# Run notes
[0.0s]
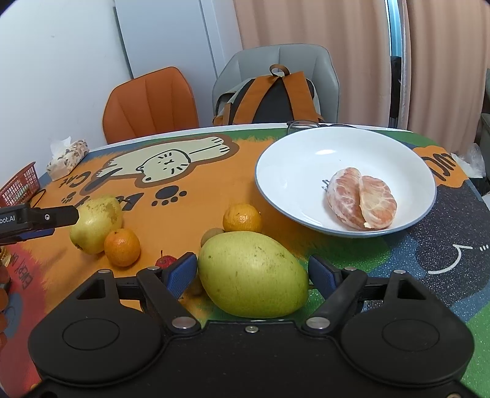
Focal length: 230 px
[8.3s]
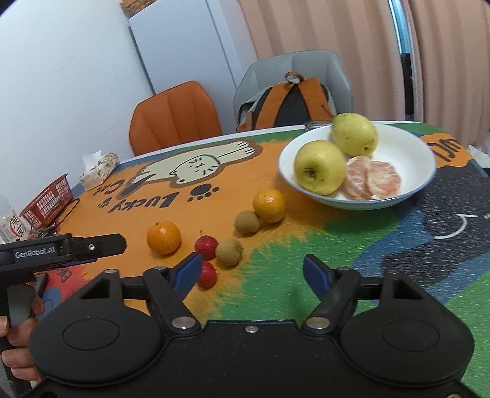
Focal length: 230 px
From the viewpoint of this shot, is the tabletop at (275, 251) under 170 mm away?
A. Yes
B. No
B.
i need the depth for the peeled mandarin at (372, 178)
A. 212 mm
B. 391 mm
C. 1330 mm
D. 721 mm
A.
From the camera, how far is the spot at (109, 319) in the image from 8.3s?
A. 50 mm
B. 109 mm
A.
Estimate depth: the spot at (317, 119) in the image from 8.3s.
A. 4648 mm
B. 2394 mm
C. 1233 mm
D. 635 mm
D.
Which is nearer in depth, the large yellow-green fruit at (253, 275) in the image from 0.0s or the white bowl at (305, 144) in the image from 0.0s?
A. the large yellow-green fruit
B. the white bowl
A.
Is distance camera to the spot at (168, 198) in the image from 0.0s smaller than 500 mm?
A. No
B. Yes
B.
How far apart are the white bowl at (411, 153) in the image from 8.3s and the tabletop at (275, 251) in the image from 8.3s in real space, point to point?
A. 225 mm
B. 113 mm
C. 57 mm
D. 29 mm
A.
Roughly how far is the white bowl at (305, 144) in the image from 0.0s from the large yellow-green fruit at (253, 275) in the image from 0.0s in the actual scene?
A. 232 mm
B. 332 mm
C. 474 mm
A.
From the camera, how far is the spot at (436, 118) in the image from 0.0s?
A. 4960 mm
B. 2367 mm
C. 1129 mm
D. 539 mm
C.
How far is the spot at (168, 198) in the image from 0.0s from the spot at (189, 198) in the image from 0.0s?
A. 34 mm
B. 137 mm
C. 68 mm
A.
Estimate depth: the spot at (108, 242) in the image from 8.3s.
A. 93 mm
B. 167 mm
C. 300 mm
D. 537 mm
B.
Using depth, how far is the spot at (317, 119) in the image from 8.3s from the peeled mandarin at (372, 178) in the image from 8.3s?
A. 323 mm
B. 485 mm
B.
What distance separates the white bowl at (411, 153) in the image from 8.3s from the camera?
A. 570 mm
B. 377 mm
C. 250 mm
C.
